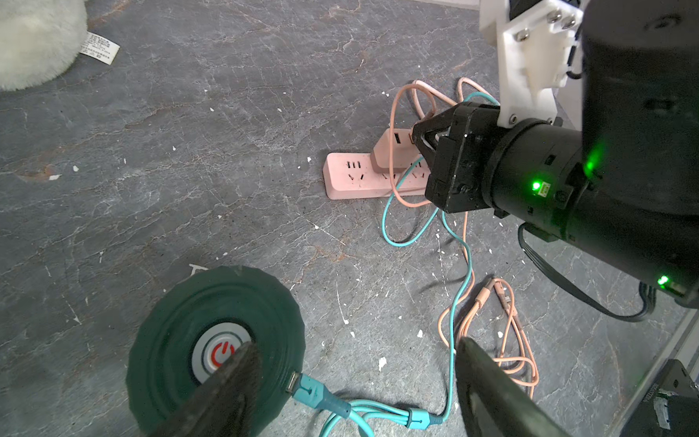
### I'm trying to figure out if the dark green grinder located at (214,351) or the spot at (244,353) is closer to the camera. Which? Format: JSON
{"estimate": "spot at (244,353)"}

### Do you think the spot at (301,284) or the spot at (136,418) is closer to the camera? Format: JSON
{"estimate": "spot at (136,418)"}

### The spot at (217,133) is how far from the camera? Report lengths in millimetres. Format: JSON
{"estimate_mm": 283}

